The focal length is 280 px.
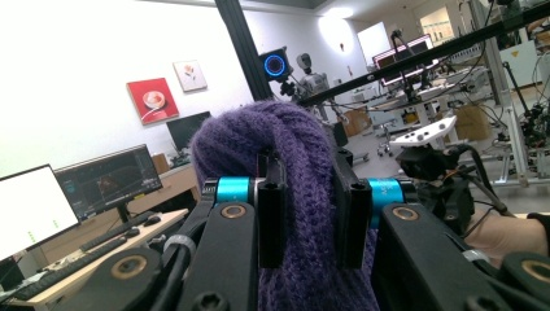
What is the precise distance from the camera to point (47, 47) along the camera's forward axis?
265.4 centimetres

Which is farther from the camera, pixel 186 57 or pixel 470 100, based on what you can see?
pixel 186 57

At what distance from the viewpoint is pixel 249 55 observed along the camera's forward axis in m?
1.450

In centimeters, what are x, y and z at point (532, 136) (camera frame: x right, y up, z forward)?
(218.3, 15.9, 237.2)

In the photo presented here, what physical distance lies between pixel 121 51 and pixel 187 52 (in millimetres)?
824

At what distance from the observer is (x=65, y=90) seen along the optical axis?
2.691 m

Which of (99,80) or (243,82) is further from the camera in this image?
(243,82)

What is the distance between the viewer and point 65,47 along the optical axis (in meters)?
2.757

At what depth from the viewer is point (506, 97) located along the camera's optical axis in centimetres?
254.5

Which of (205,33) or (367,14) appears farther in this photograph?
(367,14)

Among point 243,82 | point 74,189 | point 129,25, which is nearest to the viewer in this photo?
point 74,189

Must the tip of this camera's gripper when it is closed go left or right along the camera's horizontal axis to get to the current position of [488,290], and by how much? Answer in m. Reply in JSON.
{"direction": "right", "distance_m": 0.026}

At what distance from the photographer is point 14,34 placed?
251.3 centimetres

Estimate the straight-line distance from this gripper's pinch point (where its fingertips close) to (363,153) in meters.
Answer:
4.078

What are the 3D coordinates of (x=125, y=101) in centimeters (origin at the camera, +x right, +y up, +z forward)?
(-163.9, 58.7, 305.9)

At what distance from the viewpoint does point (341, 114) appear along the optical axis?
13.091ft

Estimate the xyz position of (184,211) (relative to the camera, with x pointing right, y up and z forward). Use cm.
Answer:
(-54.7, -34.2, 169.9)

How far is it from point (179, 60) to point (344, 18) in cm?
388.2

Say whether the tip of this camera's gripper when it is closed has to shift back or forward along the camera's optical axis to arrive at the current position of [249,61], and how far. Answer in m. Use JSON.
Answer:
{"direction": "forward", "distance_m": 1.341}

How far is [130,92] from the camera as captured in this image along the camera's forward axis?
10.212 ft

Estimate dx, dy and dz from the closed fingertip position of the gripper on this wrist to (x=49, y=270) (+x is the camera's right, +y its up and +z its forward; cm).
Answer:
(-111.6, -55.7, 125.7)

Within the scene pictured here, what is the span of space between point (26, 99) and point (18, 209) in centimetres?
169.5

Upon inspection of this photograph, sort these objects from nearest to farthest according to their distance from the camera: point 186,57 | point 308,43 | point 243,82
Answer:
point 186,57 → point 243,82 → point 308,43

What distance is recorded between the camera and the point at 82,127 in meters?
2.733

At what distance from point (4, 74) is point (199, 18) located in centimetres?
230.5

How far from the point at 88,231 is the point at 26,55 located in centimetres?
174.7

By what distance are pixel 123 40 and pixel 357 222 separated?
12.365 feet
